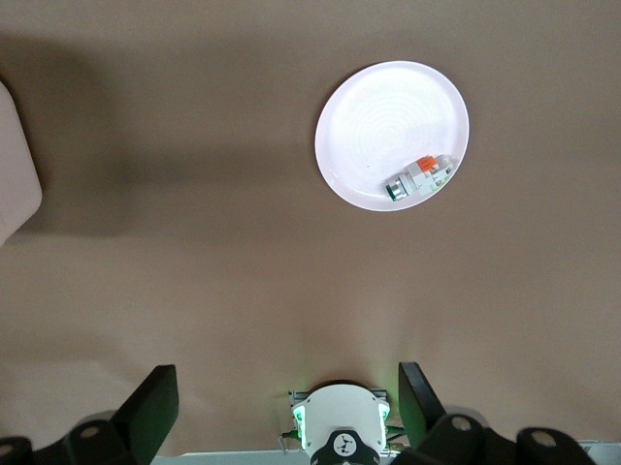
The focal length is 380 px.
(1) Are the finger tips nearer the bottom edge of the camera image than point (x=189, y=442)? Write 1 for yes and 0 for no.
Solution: 0.
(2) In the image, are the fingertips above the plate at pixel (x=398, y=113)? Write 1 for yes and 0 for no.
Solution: 0.
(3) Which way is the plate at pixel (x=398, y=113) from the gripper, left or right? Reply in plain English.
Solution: For alignment with the plate at pixel (x=398, y=113), the direction of travel is right.
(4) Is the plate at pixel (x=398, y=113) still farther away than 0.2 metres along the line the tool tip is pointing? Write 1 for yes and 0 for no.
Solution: 1
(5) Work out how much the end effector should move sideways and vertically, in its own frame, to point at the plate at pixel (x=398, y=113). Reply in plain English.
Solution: Aligning the claw with the plate at pixel (x=398, y=113) in the tool frame takes 0.116 metres to the right and 0.169 metres up.
